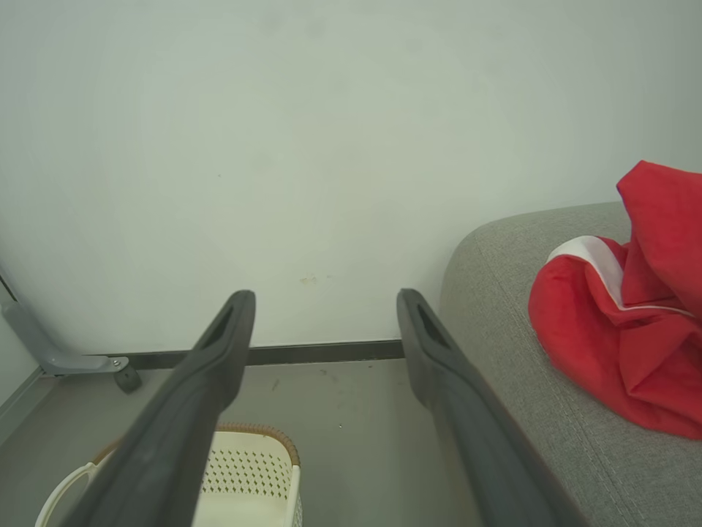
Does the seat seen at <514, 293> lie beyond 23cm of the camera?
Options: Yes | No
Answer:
Yes
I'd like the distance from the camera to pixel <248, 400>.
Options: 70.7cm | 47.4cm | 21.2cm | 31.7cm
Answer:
70.7cm
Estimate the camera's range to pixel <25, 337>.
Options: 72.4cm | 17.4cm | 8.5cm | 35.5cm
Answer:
72.4cm
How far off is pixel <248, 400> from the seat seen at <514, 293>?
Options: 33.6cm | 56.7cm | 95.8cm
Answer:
56.7cm
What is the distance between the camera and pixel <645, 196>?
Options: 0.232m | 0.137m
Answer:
0.232m
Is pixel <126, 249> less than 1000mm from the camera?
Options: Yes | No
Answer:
Yes
